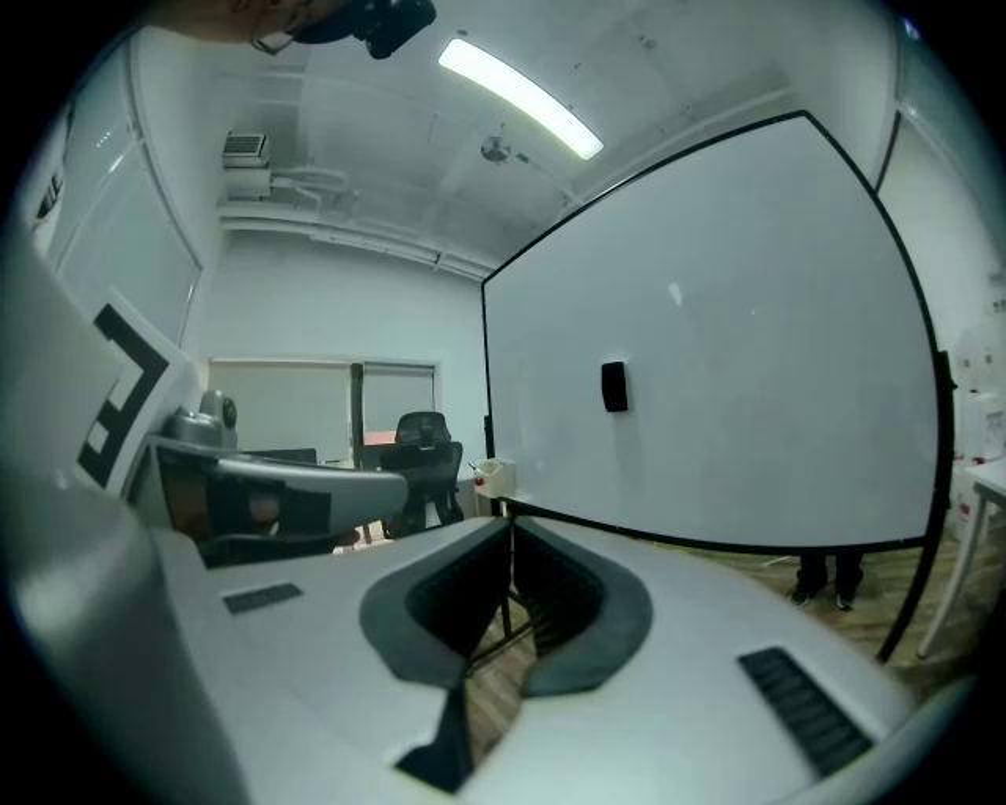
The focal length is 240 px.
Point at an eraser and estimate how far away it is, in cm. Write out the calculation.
Pixel: (613, 385)
Edge pixels: (612, 362), (616, 412)
Size in the image = √((616 - 612)² + (412 - 362)²) = 50 px
Physical size ≈ 11.0 cm
Depth = focal length × physical size / size in the image = 240 × 11.0 / 50 = 52.8 cm
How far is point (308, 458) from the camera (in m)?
1.501
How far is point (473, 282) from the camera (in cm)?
271.6
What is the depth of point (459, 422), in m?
2.533
